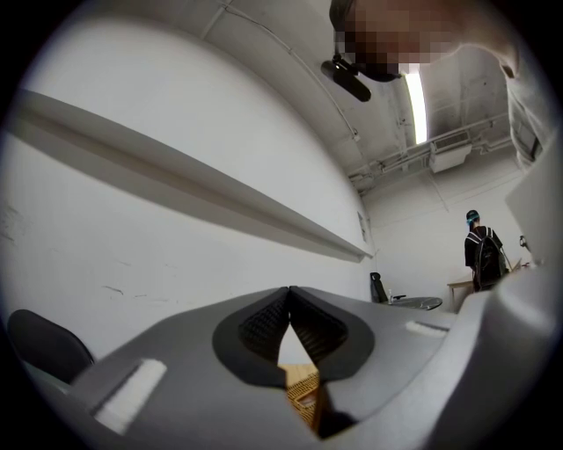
> For the log: distance between point (x=325, y=105) and point (x=400, y=263)? Answer in inches. Digits only.
118.5
> For the log: distance between point (x=361, y=212) and point (x=169, y=188)? Answer in inches. Digits only.
110.1
> For the log: distance between point (x=176, y=124) and point (x=211, y=296)? Answer in inches. Digits only.
27.3
> closer one? point (x=400, y=263) / point (x=169, y=188)
point (x=169, y=188)
> Checking: how far is point (x=211, y=296) from my camera right now? Answer in inches. Digits only.
17.9
> From the camera's point of view, is point (x=176, y=124) or point (x=204, y=133) farther away?
point (x=204, y=133)
